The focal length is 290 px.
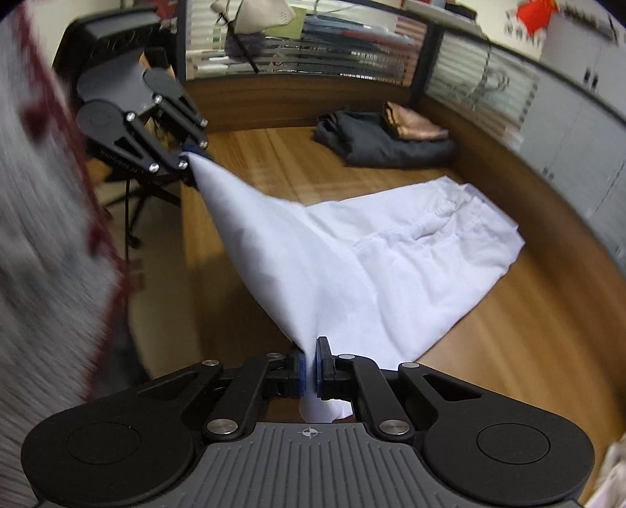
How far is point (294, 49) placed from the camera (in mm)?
490

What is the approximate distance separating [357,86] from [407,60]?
0.178 m

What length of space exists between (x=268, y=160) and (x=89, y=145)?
37.2 cm

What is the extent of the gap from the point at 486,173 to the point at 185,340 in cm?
111.4

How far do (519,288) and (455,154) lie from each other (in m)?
0.368

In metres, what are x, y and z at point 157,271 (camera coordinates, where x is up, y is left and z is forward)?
(0.002, 0.719, 1.209)

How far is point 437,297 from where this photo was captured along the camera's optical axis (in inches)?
12.07

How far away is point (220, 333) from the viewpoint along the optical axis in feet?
0.905

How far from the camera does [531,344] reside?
0.302 metres

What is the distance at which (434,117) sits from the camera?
2.016 ft

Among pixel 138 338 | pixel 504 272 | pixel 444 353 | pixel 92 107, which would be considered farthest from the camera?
pixel 138 338

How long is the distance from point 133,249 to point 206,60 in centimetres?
111.4

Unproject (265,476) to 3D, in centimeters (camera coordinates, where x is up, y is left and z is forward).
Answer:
(-3.5, 0.8, 4.1)

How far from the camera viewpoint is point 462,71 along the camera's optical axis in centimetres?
50.6

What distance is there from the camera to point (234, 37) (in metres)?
0.423

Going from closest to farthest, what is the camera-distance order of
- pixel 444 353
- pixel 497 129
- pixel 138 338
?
pixel 444 353 < pixel 497 129 < pixel 138 338

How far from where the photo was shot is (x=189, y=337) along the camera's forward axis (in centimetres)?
104.6

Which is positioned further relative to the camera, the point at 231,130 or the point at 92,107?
the point at 231,130

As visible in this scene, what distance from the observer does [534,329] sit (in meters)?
0.318

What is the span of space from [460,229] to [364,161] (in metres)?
0.220

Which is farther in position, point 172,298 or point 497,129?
point 172,298

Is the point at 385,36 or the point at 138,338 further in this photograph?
the point at 138,338

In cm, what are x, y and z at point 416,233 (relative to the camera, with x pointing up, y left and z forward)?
(5.0, -13.4, 36.8)
